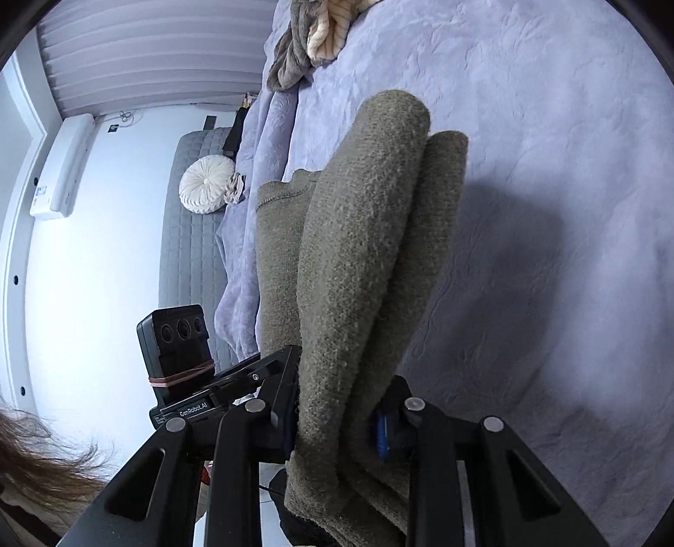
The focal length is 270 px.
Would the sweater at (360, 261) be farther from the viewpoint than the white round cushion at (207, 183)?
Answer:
No
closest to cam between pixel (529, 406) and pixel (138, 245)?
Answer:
Pixel (529, 406)
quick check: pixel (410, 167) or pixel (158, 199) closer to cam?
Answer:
Pixel (410, 167)
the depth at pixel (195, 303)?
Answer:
4.4 feet
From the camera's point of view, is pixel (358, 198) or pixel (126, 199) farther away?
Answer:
Pixel (126, 199)
